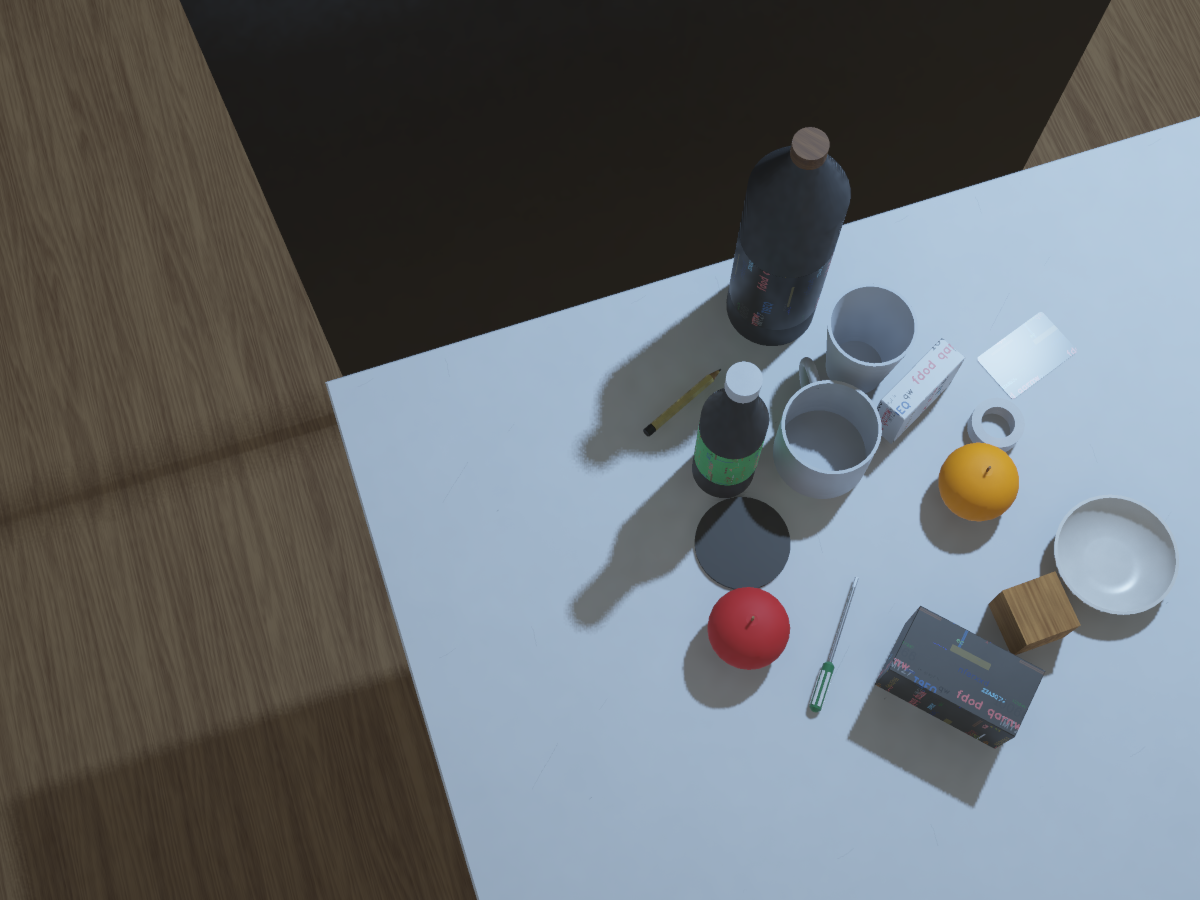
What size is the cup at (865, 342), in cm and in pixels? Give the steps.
Actual size: about 9.5 cm
Edge pixels: (850, 383), (887, 287)
Size in pixels = sqrt((887 - 850)^2 + (383 - 287)^2) = 103 px
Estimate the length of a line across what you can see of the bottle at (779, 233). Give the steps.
Actual size: about 8.3 cm
Edge pixels: (741, 221), (833, 250)
Size in pixels = sqrt((833 - 741)^2 + (250 - 221)^2) = 96 px
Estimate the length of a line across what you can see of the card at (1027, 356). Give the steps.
Actual size: about 5.3 cm
Edge pixels: (1010, 333), (1042, 376)
Size in pixels = sqrt((1042 - 1010)^2 + (376 - 333)^2) = 54 px
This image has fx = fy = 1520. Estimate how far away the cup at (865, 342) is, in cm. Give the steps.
Depth = focal length * actual size / size in pixels = 1520 * 9.5 / 103 = 140.2 cm
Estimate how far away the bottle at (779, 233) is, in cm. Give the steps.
Depth = focal length * actual size / size in pixels = 1520 * 8.3 / 96 = 131.4 cm
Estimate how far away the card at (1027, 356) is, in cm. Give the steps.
Depth = focal length * actual size / size in pixels = 1520 * 5.3 / 54 = 149.2 cm
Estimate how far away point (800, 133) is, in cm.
122.0
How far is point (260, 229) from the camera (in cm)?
237.0
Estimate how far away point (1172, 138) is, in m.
1.572
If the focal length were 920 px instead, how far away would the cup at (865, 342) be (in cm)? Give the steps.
Depth = focal length * actual size / size in pixels = 920 * 9.5 / 103 = 84.9 cm
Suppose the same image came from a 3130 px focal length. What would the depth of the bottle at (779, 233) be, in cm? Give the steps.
Depth = focal length * actual size / size in pixels = 3130 * 8.3 / 96 = 270.6 cm
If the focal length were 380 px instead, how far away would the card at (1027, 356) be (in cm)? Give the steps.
Depth = focal length * actual size / size in pixels = 380 * 5.3 / 54 = 37.3 cm
